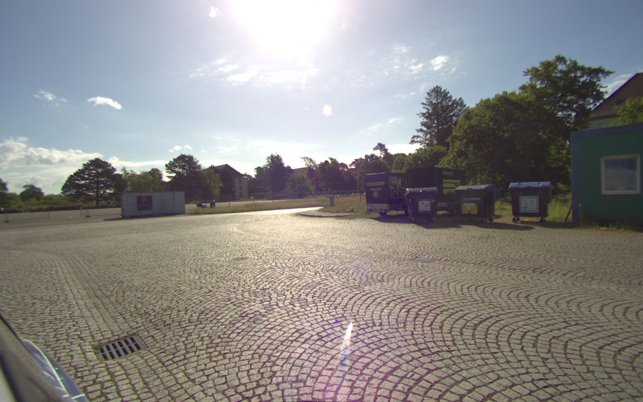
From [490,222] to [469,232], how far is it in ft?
8.64

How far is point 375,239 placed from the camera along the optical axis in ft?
32.0

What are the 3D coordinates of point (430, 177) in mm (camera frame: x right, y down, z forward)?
(5415, -1021, 15817)

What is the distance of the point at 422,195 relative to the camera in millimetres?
13800

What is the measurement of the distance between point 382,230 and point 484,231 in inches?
126

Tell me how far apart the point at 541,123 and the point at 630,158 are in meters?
21.1

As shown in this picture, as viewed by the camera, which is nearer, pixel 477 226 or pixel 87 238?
pixel 477 226

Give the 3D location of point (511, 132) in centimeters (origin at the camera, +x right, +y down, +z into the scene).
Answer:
(1666, -560, 2850)

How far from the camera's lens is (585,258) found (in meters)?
6.23

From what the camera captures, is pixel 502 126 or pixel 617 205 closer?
pixel 617 205

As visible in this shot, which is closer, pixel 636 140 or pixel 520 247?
pixel 520 247

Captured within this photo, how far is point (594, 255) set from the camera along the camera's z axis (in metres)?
6.33

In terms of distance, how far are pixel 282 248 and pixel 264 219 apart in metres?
12.1

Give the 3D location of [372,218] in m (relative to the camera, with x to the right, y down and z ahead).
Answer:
(2.79, 0.89, 16.52)

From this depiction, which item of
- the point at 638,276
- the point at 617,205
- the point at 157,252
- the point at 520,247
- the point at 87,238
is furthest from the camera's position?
the point at 87,238

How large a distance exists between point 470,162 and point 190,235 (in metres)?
26.2

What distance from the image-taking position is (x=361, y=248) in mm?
8875

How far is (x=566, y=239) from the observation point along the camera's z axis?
808cm

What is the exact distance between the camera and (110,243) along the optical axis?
1196 cm

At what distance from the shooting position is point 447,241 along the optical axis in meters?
8.91

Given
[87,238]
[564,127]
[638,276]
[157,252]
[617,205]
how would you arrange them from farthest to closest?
1. [564,127]
2. [87,238]
3. [617,205]
4. [157,252]
5. [638,276]

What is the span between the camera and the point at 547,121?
29.4 m

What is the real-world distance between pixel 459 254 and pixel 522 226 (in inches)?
182
